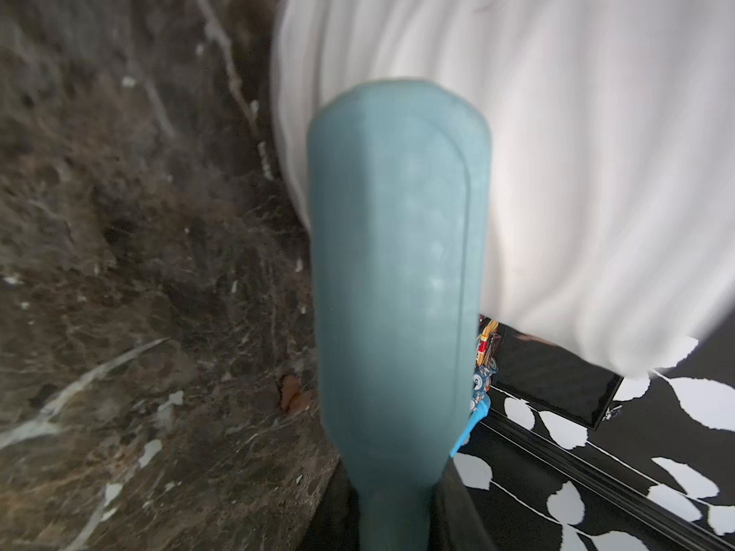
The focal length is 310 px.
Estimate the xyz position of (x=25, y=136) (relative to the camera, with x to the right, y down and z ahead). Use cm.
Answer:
(-10.0, -3.8, 10.0)

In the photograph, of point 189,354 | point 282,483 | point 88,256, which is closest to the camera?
point 88,256

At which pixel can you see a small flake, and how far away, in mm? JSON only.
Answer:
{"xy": [292, 391], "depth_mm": 220}

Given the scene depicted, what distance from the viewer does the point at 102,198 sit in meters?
0.12

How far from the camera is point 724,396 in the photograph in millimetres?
437

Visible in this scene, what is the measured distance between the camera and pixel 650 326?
0.240 feet

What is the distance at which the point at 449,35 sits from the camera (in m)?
0.08

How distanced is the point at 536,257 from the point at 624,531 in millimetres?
804

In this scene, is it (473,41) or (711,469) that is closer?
(473,41)

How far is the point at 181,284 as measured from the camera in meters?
0.14

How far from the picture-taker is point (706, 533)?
1.689 ft

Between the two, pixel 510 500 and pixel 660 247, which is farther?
pixel 510 500

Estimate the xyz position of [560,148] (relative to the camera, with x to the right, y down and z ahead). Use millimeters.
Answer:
(46, -28, 70)

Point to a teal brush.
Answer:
(393, 262)

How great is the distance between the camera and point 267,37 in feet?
0.46

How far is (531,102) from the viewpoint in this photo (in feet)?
0.23

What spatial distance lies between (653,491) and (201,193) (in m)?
0.88

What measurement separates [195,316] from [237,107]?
9.1 cm
